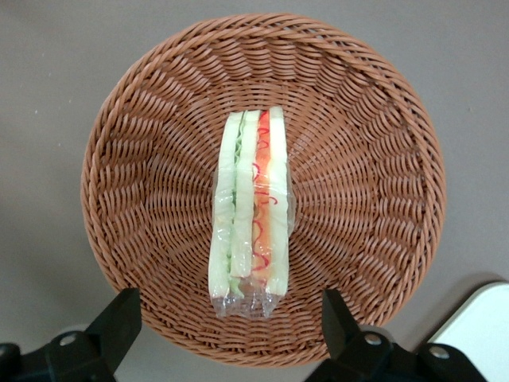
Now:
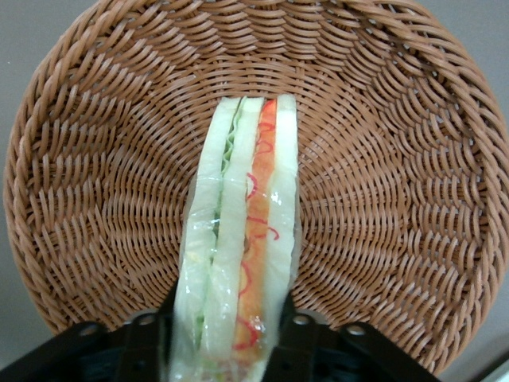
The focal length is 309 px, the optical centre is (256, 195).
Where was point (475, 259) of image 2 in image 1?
[423, 212]
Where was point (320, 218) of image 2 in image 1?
[310, 195]
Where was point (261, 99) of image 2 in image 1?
[258, 111]
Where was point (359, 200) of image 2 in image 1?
[337, 179]
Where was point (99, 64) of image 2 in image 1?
[142, 98]
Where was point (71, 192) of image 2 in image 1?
[124, 191]
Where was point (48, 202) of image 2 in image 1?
[110, 200]
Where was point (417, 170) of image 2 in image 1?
[378, 153]
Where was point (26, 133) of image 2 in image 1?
[97, 150]
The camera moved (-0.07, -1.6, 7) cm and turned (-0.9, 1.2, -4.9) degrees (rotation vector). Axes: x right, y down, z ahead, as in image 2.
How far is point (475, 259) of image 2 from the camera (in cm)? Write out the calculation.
In image 1: (423, 212)
Lens distortion: small
With the camera's turn undone = (423, 212) rotated by (0.9, -1.2, 4.9) degrees = (413, 221)
Disparity in x = 413 − 475 = -62 px
Pixels from centre = 413 − 256 = 157 px
Depth = (focal length × move right − pixels from centre × move ahead) ÷ disparity = (309 × (-0.07) − 157 × 7) ÷ (-62) = (-21.63 − 1099) ÷ (-62) = -1120.63 ÷ (-62) = 18.1 cm
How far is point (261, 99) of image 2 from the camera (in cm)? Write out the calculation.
In image 1: (258, 111)
Lens distortion: small
With the camera's turn undone = (258, 111) rotated by (0.9, -1.2, 4.9) degrees = (259, 106)
Disparity in y = 106 − 99 = 7 px, too small to triangulate
Depth by eye ≈ 18.0 cm
